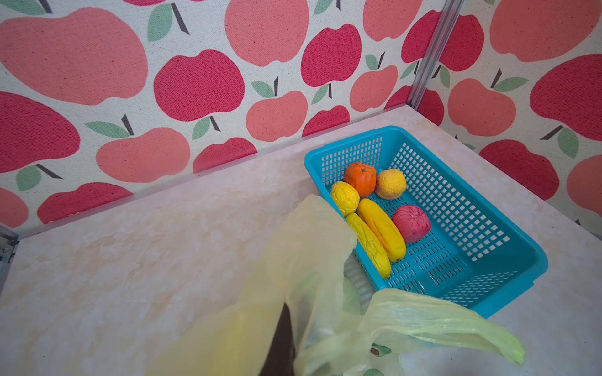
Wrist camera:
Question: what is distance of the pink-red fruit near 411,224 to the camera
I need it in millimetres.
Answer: 398

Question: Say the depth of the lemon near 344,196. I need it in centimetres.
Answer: 43.4

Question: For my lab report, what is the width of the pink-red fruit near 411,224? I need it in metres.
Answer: 0.062

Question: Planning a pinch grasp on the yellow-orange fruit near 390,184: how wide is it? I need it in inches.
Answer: 2.5

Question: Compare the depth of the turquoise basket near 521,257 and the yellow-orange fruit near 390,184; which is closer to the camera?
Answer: turquoise basket

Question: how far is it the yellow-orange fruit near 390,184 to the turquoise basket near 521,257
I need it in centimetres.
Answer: 22.5

